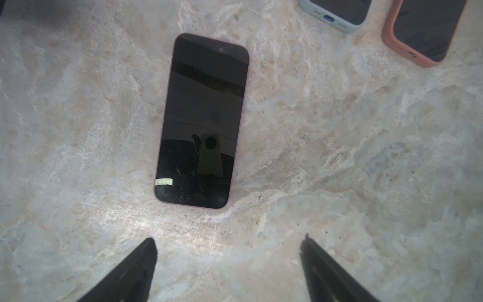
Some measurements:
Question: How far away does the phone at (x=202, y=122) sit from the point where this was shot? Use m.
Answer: 0.167 m

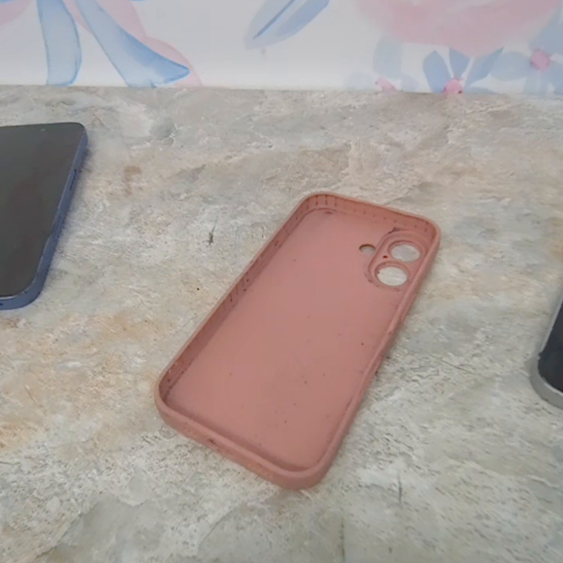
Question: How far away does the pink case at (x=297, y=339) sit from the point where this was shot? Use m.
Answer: 0.239 m

